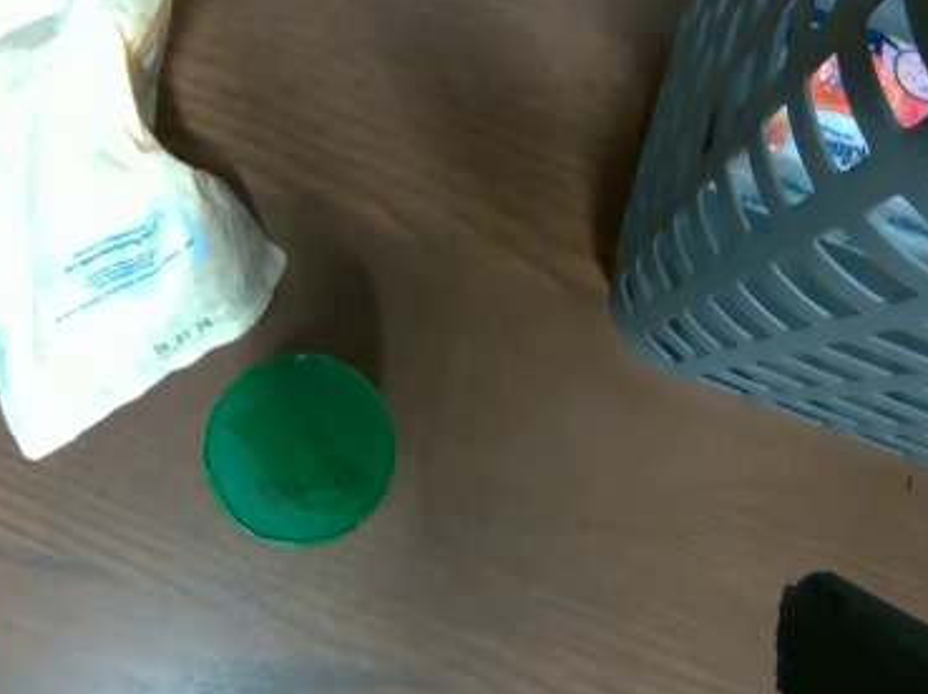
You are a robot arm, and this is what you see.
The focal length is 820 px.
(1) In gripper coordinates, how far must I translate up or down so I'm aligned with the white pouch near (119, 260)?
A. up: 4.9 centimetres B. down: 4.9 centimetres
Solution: B.
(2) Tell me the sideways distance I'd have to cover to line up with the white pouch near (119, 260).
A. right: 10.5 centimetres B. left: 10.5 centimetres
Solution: B.
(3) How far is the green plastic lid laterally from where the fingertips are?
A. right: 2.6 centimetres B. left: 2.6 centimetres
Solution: B.
